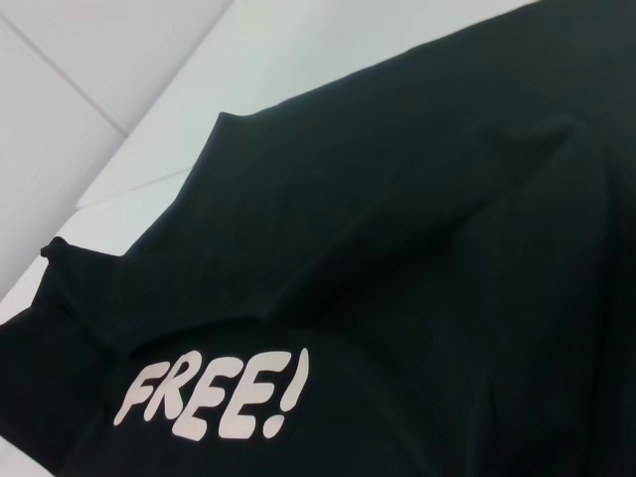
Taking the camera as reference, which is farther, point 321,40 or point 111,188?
point 111,188

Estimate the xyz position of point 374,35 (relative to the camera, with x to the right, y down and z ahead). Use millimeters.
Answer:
(51, -207, 610)

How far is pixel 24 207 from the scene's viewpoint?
89.5 centimetres

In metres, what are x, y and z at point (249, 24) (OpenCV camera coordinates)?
(-0.120, -0.351, 0.981)

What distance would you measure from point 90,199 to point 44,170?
113 millimetres

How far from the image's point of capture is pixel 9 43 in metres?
0.892

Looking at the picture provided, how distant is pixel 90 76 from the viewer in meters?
0.978

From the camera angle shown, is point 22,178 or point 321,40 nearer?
point 321,40

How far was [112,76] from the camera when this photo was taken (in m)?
1.005

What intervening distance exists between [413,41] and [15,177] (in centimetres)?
64.1

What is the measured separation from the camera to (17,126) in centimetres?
89.4

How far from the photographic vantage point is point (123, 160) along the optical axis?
35.46 inches

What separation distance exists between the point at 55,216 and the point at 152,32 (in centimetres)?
37.1

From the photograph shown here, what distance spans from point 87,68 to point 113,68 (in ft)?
0.147

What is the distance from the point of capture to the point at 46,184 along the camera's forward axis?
3.018 feet

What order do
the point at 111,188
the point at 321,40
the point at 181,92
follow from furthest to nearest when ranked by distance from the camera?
1. the point at 181,92
2. the point at 111,188
3. the point at 321,40

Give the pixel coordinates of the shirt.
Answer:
(428, 228)

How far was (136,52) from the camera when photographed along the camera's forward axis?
3.409ft
